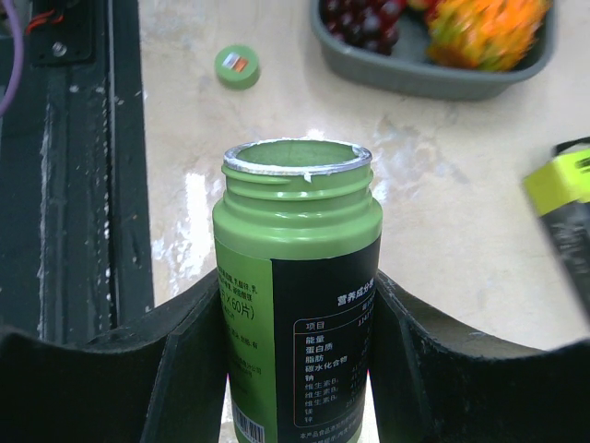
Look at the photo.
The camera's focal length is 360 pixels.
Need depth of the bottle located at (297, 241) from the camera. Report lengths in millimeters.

83 mm from the camera.

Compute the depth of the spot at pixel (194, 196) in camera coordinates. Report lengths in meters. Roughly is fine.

About 0.38 m.

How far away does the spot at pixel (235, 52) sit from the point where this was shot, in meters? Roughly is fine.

It's roughly 0.41 m from the lens.

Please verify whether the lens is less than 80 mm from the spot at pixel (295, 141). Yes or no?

no

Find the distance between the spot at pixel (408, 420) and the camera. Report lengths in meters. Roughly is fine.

It's about 0.08 m away.

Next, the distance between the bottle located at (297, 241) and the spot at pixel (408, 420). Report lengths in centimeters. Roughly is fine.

Just about 5 cm.

